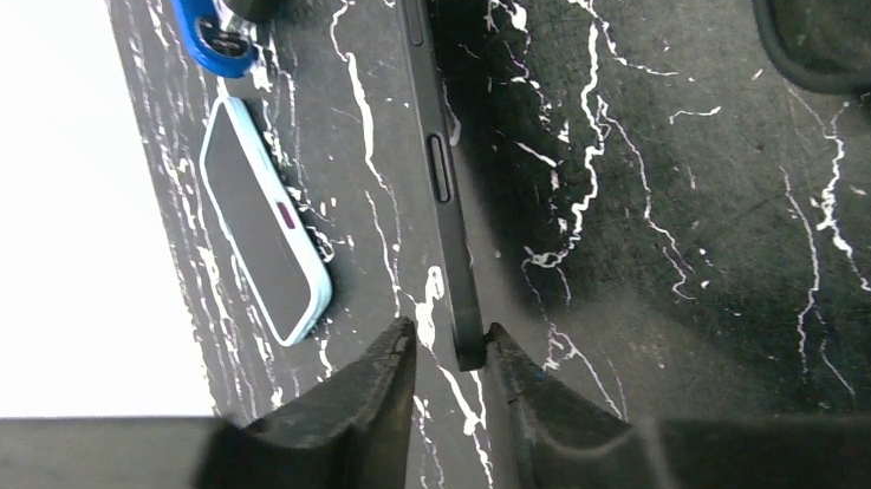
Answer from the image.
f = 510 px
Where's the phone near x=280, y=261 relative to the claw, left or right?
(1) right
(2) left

(2) left

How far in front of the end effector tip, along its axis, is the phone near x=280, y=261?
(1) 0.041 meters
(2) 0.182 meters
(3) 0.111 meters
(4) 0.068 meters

(3) 0.111 meters

